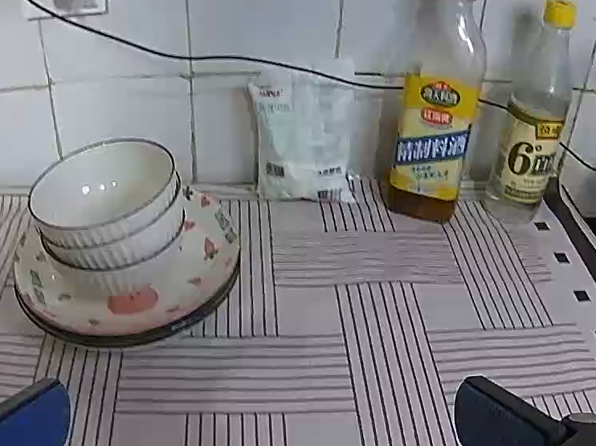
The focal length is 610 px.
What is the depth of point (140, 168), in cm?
49.7
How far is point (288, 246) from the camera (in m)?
0.595
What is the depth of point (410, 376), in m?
0.465
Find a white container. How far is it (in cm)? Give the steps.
Location: (105, 190)
Opposite edges: (37, 225), (172, 158)
Span in pixels = sqrt((172 - 37)**2 + (225 - 158)**2) = 151 px
Actual span ~ 12.2 cm
Depth = focal length * actual span / span in pixels = 610 * 12.2 / 151 = 49.3 cm
